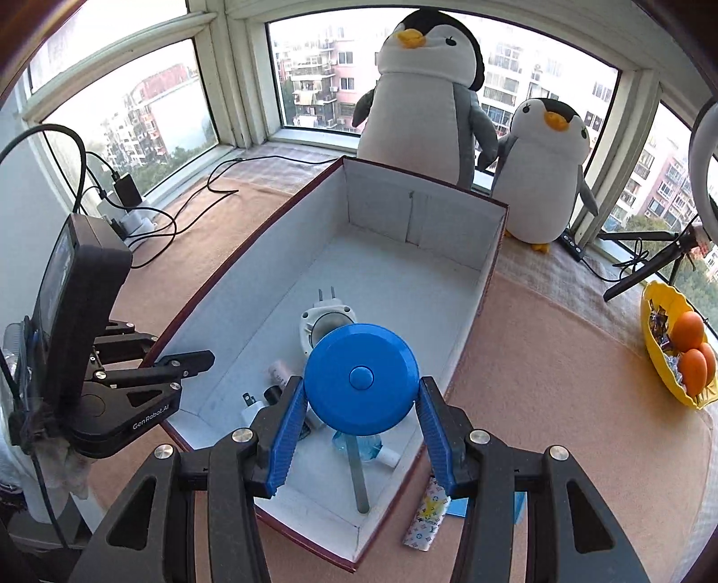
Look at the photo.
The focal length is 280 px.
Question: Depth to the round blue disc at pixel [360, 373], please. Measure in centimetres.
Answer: Its depth is about 11.0cm.

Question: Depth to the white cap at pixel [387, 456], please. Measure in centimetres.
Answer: Its depth is about 20.0cm.

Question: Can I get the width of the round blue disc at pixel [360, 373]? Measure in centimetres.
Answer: Maybe 4.8cm.

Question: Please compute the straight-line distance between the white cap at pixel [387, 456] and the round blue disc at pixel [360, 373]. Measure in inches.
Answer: 5.1in

